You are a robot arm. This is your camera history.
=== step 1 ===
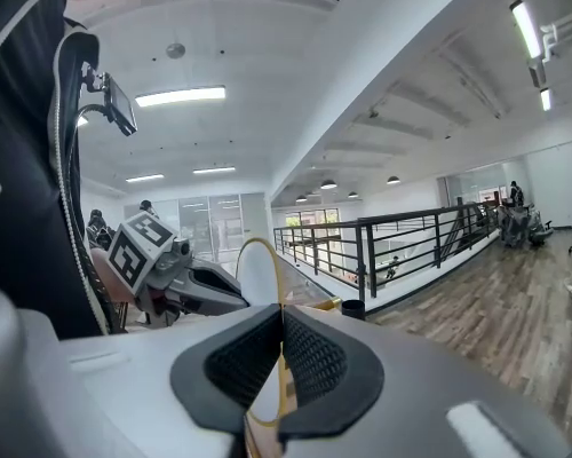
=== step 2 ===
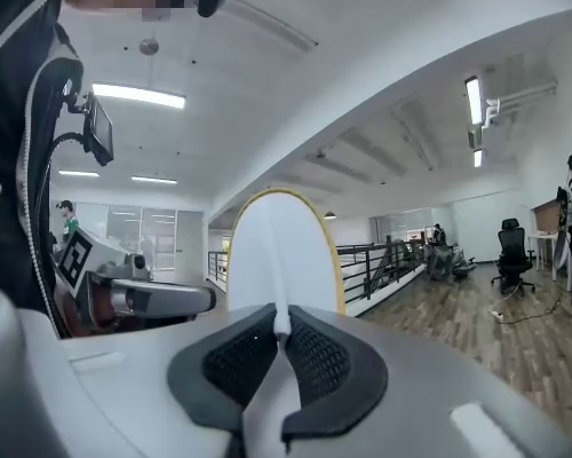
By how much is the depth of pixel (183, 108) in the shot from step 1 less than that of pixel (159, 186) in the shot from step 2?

1.92 m

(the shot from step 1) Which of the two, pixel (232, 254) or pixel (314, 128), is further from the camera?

pixel (232, 254)

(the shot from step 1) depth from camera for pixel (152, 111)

2.55 m

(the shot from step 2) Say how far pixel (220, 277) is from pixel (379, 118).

5.77 m

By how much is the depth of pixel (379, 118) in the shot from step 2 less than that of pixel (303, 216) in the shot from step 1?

3.78 m

